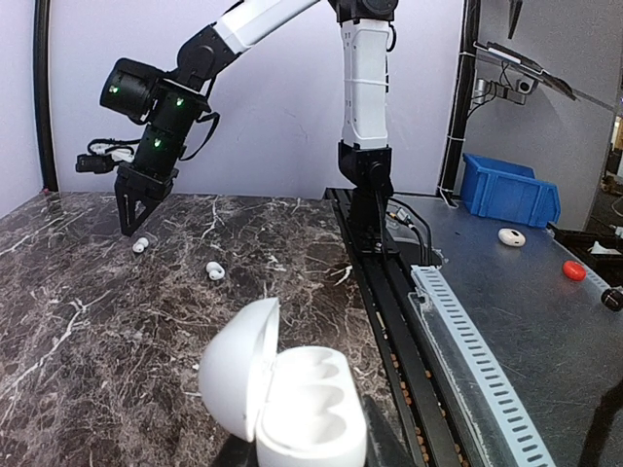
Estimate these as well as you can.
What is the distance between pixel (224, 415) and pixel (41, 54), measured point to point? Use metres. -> 0.914 metres
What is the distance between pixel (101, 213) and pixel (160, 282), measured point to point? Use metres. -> 0.285 metres
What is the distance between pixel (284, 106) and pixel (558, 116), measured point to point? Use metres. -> 0.965 metres
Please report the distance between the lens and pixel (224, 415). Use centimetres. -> 7.4 centimetres
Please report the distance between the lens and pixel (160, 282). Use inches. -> 15.3 inches
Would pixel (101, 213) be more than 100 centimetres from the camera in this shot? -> no
